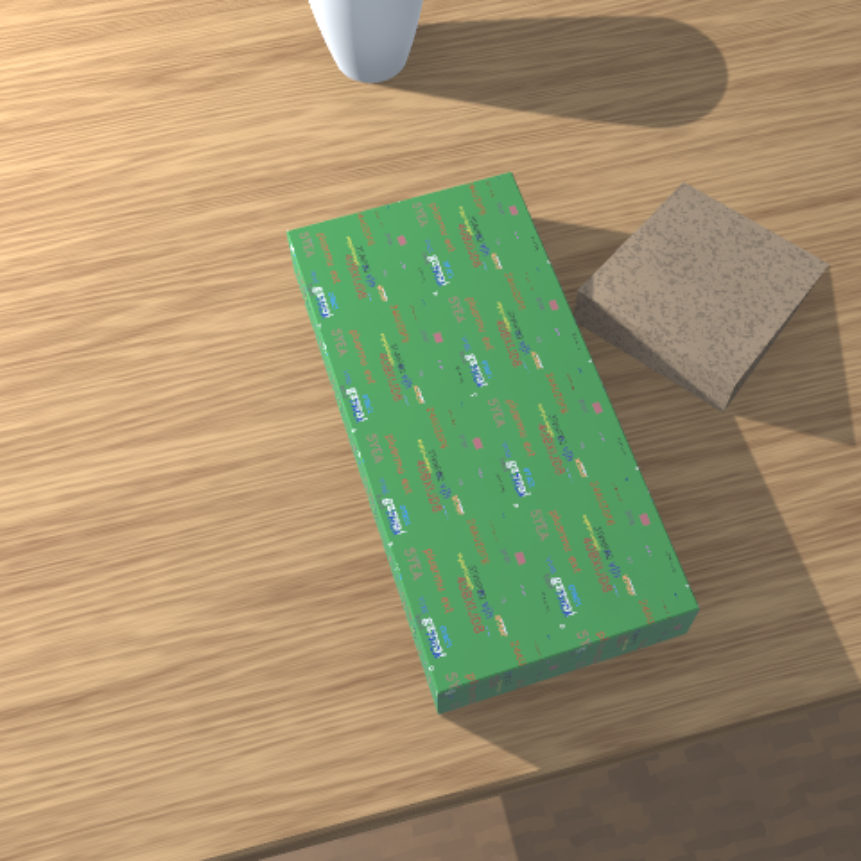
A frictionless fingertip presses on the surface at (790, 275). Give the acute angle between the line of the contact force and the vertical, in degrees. About 15 degrees.
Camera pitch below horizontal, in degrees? About 64 degrees.
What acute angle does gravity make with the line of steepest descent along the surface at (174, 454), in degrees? About 90 degrees.
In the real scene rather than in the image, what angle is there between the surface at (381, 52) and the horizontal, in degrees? About 78 degrees.
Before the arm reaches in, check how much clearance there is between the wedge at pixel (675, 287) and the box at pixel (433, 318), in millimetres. About 10 millimeters.
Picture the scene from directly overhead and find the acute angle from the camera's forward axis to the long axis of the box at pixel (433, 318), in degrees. About 16 degrees.
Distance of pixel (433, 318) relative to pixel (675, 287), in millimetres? About 132 millimeters.
